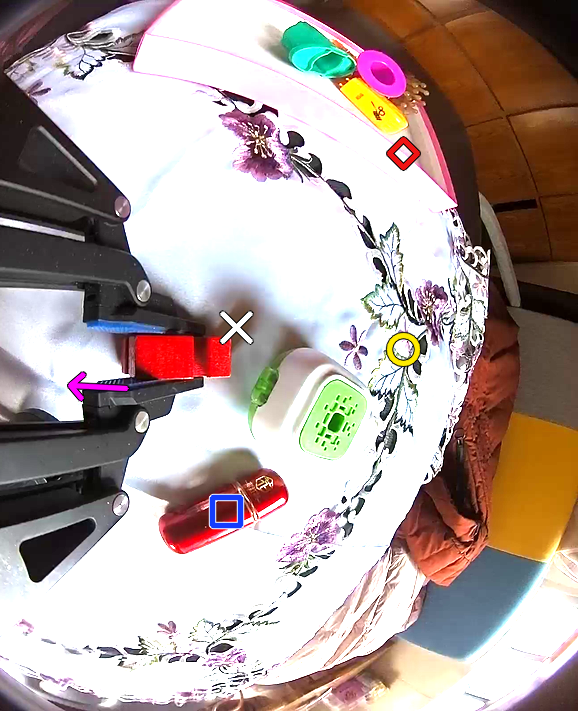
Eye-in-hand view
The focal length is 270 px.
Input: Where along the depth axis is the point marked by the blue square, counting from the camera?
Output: 0.123m
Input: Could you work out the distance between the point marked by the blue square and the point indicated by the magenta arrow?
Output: 0.098m
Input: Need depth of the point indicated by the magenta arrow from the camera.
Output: 0.099m
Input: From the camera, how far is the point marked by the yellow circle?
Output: 0.202m
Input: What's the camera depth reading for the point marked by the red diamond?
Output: 0.149m
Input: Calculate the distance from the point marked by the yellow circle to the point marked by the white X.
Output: 0.142m
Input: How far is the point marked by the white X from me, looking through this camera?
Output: 0.135m
